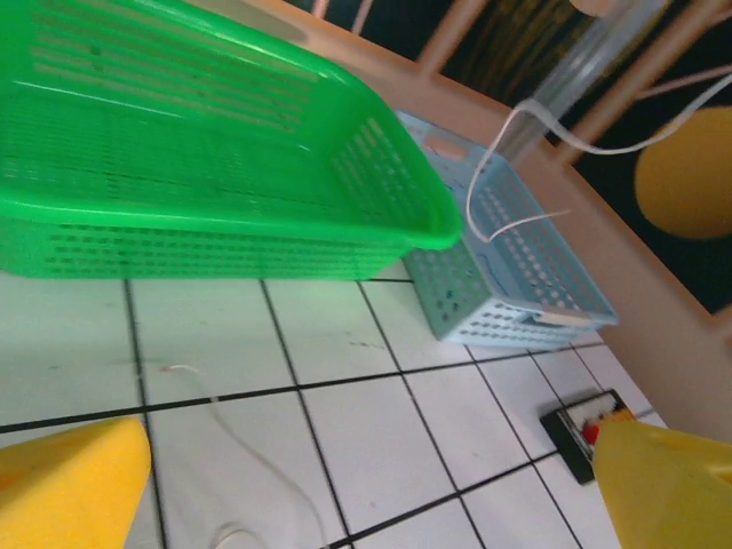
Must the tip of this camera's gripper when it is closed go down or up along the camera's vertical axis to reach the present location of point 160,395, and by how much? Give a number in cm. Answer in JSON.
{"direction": "down", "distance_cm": 3.5}

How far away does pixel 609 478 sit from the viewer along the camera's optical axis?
90 mm

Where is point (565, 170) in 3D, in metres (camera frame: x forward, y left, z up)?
(0.755, -0.338, 0.178)

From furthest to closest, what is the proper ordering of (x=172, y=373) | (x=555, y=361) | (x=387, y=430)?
(x=555, y=361) > (x=387, y=430) > (x=172, y=373)

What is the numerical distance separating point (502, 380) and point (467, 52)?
0.464 metres

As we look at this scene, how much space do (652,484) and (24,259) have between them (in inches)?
11.45

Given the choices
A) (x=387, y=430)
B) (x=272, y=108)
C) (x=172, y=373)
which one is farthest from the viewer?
(x=272, y=108)

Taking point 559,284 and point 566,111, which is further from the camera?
point 566,111

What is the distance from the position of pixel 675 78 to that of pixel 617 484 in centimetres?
74.7

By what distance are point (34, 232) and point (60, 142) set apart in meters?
0.157

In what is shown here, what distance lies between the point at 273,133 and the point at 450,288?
255 millimetres

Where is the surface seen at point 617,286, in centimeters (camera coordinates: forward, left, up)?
(68.2, -38.4, -1.4)

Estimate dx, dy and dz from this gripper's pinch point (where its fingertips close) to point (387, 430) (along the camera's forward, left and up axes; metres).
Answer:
(0.239, -0.016, -0.079)

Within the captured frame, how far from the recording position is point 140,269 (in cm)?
28.4

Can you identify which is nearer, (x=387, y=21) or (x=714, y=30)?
(x=387, y=21)

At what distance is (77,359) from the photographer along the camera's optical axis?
0.251 meters

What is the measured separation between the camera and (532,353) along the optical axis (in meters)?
0.506

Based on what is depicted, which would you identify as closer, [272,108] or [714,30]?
[272,108]

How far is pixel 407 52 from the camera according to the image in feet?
1.978

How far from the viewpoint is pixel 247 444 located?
0.271 meters

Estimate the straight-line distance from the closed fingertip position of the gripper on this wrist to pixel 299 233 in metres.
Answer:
0.194

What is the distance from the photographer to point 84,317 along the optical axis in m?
0.268

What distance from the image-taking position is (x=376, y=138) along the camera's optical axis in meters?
0.474

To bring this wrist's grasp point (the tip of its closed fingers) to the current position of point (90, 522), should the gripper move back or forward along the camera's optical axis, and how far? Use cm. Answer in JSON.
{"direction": "back", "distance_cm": 1.8}

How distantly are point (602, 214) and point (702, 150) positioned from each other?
0.492 ft

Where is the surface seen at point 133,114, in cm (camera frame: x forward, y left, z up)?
(40.0, 20.6, 14.5)

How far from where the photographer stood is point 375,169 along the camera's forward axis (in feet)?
1.537
